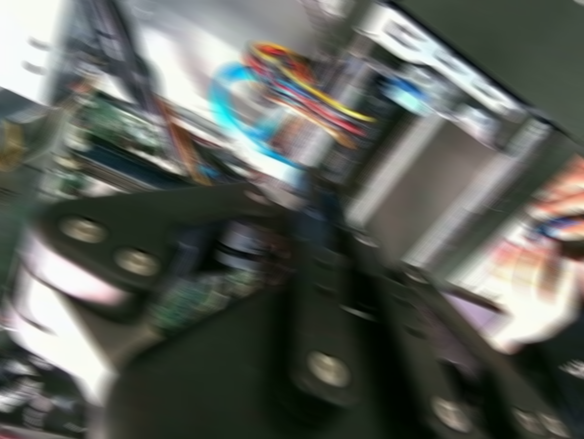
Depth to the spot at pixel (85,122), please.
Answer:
Maybe 29.2 centimeters.
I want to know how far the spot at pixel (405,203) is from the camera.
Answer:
Roughly 26.9 centimeters.
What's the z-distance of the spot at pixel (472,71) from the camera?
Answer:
The spot at pixel (472,71) sits about 14.7 centimeters away.
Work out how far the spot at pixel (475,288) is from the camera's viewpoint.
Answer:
Approximately 45.5 centimeters.
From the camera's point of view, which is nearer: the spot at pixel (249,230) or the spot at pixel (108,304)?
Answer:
The spot at pixel (108,304) is in front.
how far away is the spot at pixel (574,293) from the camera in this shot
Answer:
Looks like 37.8 centimeters.
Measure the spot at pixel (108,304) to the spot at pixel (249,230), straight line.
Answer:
Somewhere around 4.8 centimeters.
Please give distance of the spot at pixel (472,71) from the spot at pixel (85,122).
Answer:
approx 28.3 centimeters
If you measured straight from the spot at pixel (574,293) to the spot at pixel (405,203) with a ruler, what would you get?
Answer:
25.7 centimeters or so.
